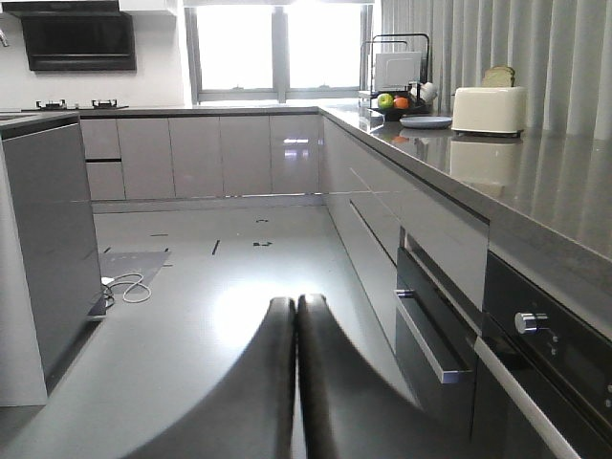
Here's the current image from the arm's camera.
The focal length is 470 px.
Question: Depth reading at the surface at (551,125) in meters? A rough figure will do. Reply in plain English.
Answer: Relative to the camera, the surface at (551,125) sits at a depth of 1.7 m.

Question: distance the surface at (355,163) and the surface at (193,230)
Use meters. A rough figure will do. Reply in plain English.
Answer: As the crow flies, the surface at (355,163) to the surface at (193,230) is 1.6 m.

Question: Is the surface at (576,91) further away from the camera than the surface at (193,230)?
Answer: Nope.

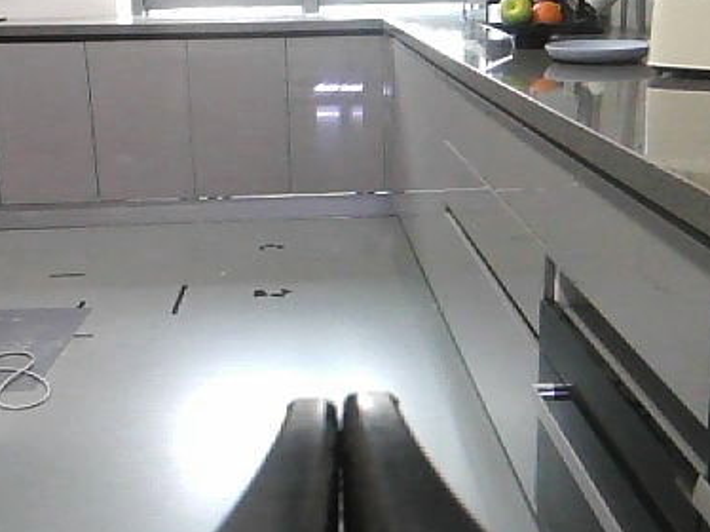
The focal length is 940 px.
Question: Depth reading at the surface at (585,177) in meters? A rough figure will do. Reply in plain English.
Answer: Relative to the camera, the surface at (585,177) sits at a depth of 1.2 m.

Question: distance the surface at (185,147) and the surface at (547,263)
Use meters. A rough figure will do. Reply in plain English.
Answer: As the crow flies, the surface at (185,147) to the surface at (547,263) is 2.6 m.

Question: Is the surface at (344,219) further away from the camera than the surface at (547,263)?
Answer: Yep.

